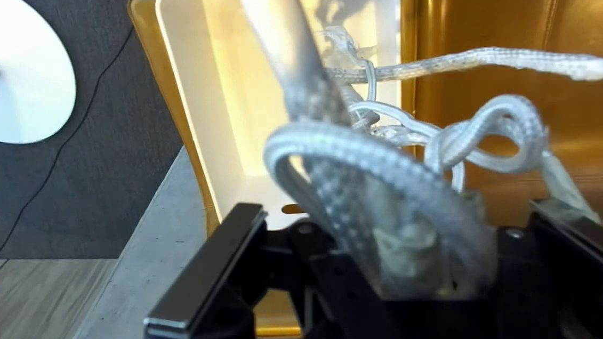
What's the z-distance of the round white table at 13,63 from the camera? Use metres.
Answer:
1.342 m.
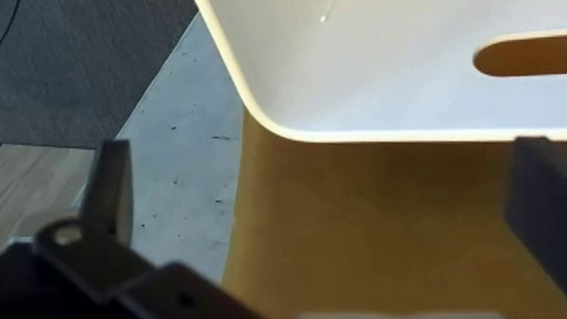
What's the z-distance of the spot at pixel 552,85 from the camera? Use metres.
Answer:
0.304 m.
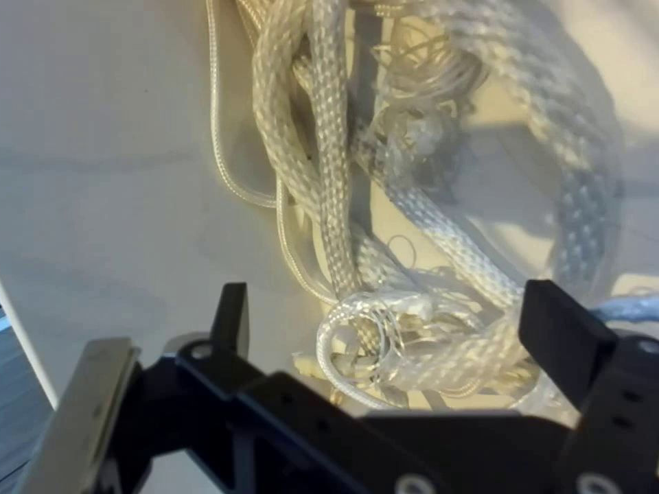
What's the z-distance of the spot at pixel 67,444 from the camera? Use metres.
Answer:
0.084 m.
